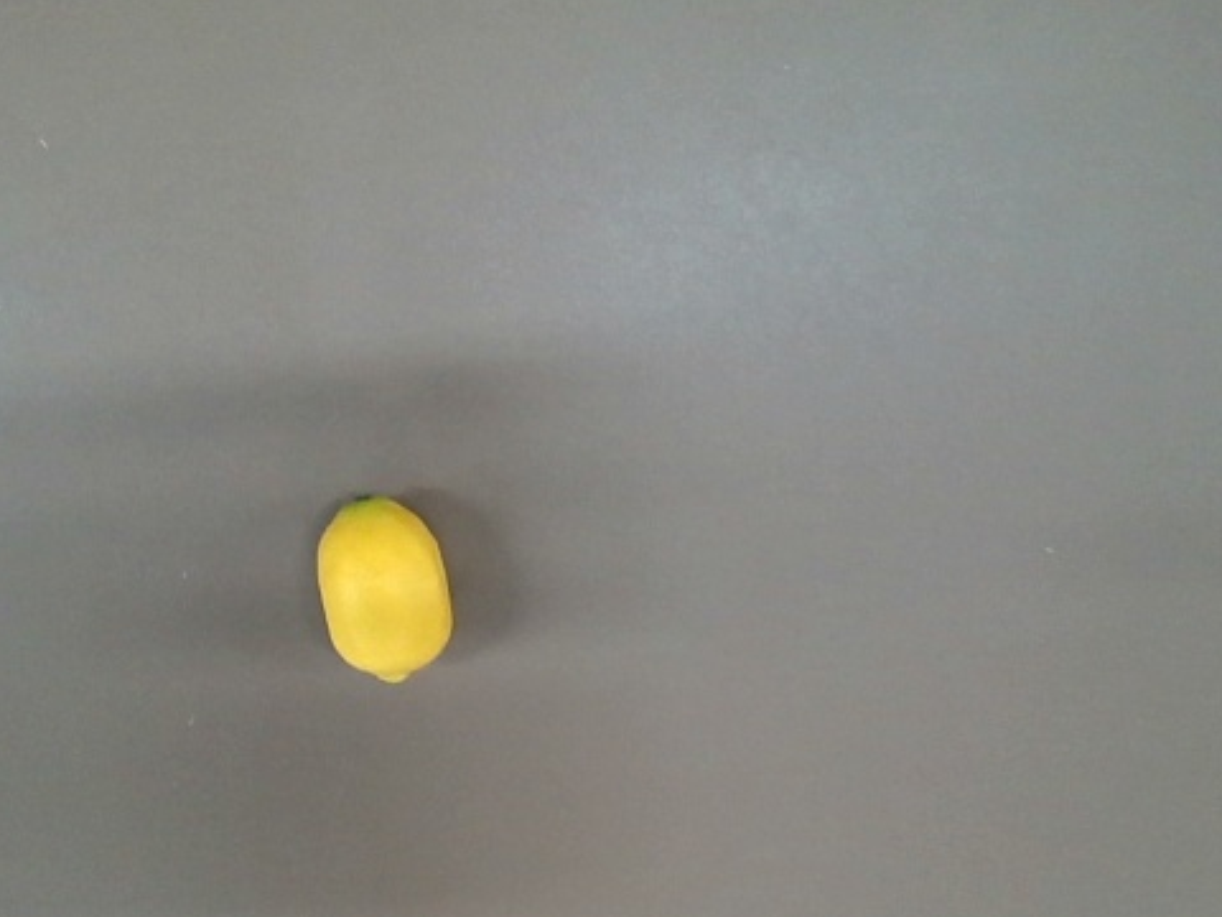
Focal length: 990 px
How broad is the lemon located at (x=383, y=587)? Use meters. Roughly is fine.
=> Roughly 0.06 m.
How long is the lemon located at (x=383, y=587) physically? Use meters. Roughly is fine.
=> Around 0.09 m long.
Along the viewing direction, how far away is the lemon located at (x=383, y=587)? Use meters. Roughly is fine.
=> That's 0.45 m.
